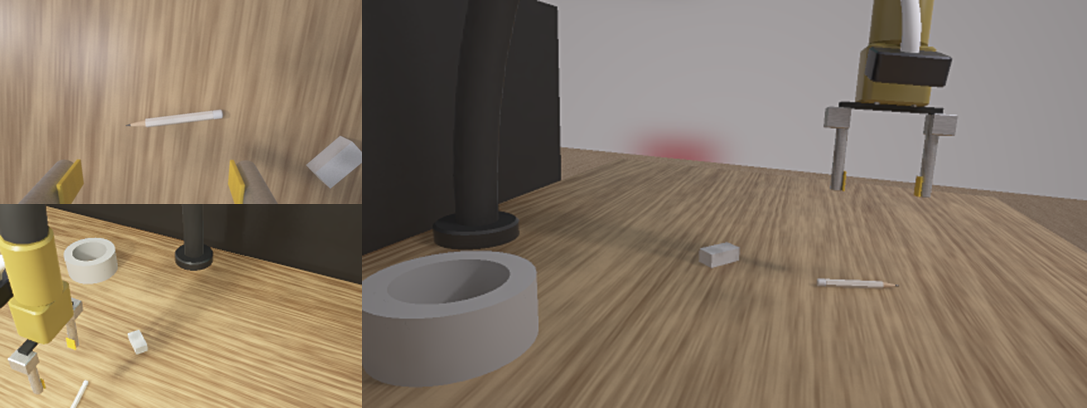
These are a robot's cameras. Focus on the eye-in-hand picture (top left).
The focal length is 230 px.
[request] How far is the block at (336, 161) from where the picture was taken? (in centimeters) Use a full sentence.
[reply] The block at (336, 161) has a depth from the camera of 20.5 cm.
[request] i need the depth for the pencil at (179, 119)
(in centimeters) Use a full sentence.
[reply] The range from the camera to the pencil at (179, 119) is 20.5 cm.
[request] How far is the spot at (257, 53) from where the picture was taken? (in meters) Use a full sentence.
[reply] The distance between the lens and the spot at (257, 53) is 0.203 m.
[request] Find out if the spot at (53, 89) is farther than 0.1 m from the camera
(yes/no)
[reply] yes
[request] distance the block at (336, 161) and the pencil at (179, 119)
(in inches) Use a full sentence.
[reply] Between the block at (336, 161) and the pencil at (179, 119), the distance is 5.7 in.
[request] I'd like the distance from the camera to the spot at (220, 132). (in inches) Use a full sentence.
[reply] The distance from the camera to the spot at (220, 132) is 8.5 in.
